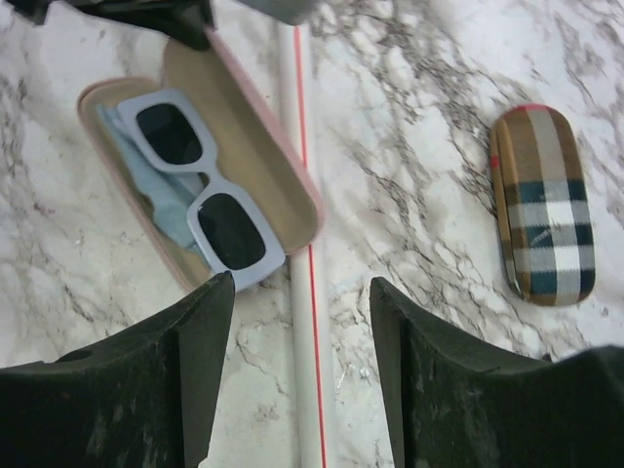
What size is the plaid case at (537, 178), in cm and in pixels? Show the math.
Real size ≈ 15.3 cm
Endpoints: (526, 105), (557, 304)
Size in pixels = √((557 - 526)² + (304 - 105)²) = 201 px
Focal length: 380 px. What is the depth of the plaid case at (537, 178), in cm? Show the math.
Depth = focal length × real size / size in pixels = 380 × 15.3 / 201 = 28.9 cm
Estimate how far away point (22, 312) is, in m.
0.248
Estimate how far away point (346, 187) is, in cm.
29.5
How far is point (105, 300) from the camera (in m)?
0.257
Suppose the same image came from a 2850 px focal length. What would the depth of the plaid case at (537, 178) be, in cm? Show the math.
Depth = focal length × real size / size in pixels = 2850 × 15.3 / 201 = 216.9 cm
